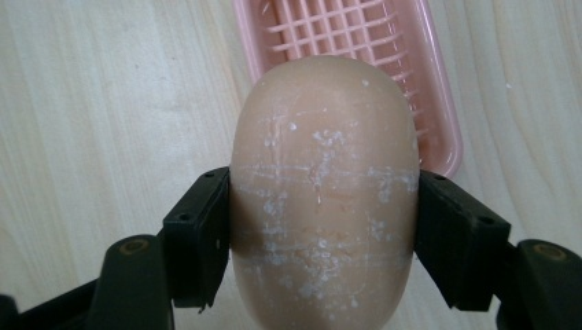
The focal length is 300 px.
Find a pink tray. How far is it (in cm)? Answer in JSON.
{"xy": [376, 30], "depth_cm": 15.8}
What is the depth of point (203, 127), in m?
0.17
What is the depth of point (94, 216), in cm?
16.9
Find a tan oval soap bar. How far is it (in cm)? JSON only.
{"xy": [324, 167], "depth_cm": 7.3}
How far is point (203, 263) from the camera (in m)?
0.07
